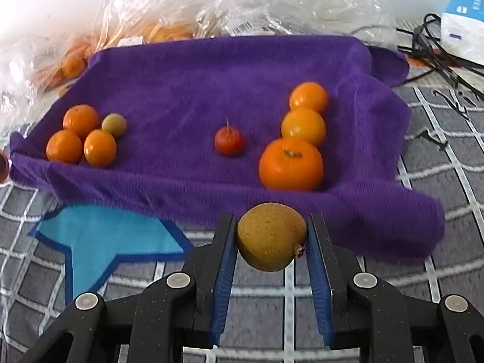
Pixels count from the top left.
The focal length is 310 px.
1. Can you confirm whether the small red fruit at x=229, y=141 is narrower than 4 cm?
Yes
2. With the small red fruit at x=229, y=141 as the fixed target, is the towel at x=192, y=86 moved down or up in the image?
Down
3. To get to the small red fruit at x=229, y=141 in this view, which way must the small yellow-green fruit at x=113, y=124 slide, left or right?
Right
